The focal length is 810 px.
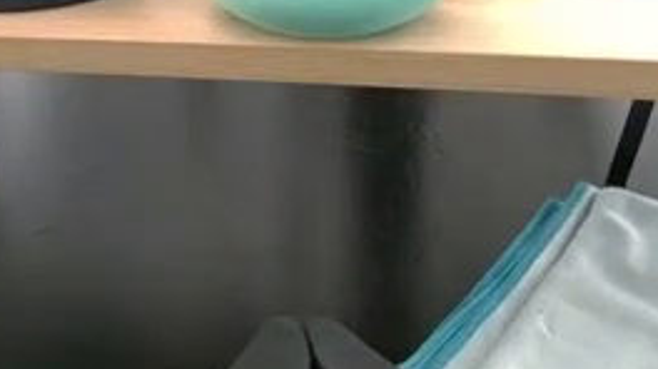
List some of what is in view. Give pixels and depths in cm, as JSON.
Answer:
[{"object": "pale cloth", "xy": [599, 340], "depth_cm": 33.1}]

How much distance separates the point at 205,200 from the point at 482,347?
0.186m

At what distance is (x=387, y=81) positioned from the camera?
0.244 meters

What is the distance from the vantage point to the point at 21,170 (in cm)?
47.2

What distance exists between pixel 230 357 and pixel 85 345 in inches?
2.51

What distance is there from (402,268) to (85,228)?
0.167m

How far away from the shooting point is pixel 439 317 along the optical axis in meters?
0.364

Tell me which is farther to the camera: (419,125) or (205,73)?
(419,125)

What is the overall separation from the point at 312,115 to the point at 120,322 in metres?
0.235

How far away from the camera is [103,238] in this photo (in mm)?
411

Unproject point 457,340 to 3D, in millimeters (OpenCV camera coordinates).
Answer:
(51, 63, 333)

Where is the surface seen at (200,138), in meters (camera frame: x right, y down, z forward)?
(-0.084, -0.029, 0.516)

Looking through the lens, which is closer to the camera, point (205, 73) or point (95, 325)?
point (205, 73)

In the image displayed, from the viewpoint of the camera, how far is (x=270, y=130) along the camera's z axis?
20.65 inches

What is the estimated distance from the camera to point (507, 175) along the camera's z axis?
18.86 inches

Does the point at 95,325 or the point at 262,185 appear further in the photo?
the point at 262,185

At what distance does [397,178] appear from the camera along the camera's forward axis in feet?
1.554

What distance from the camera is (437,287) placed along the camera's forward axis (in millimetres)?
382
